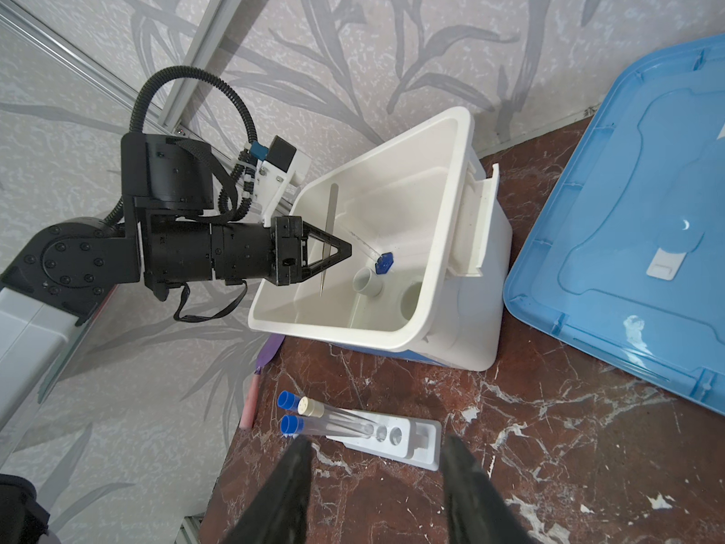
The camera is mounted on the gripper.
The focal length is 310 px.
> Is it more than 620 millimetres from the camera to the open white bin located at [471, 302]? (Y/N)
N
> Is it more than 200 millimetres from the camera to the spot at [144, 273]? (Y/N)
Y
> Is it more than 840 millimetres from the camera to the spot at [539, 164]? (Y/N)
N
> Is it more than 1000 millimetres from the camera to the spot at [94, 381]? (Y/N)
N
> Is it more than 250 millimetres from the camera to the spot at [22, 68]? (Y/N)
Y
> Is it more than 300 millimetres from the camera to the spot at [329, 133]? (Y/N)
Y
